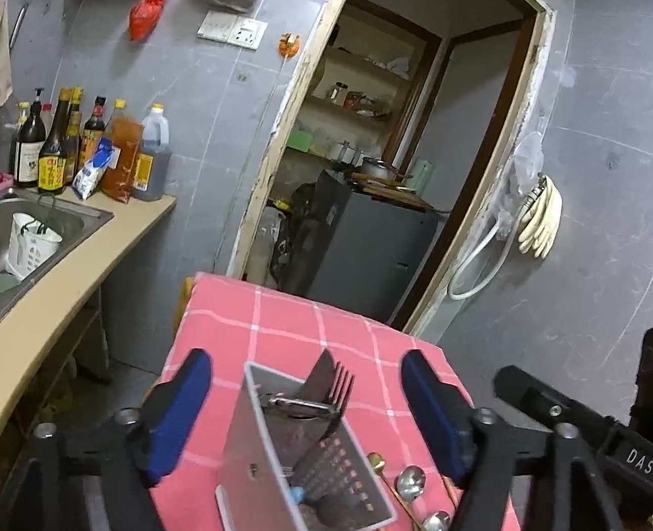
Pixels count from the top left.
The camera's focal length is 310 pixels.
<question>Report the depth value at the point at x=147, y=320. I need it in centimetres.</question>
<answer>94.6 centimetres.</answer>
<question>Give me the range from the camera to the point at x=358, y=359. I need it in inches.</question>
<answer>18.6 inches.</answer>
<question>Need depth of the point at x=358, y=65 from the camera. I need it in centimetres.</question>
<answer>186.0 centimetres.</answer>
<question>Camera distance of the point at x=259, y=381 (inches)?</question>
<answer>7.4 inches.</answer>
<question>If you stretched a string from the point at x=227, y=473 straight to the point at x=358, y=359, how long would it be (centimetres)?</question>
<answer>30.4 centimetres.</answer>
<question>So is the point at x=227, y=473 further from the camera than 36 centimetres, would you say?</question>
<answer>No.</answer>
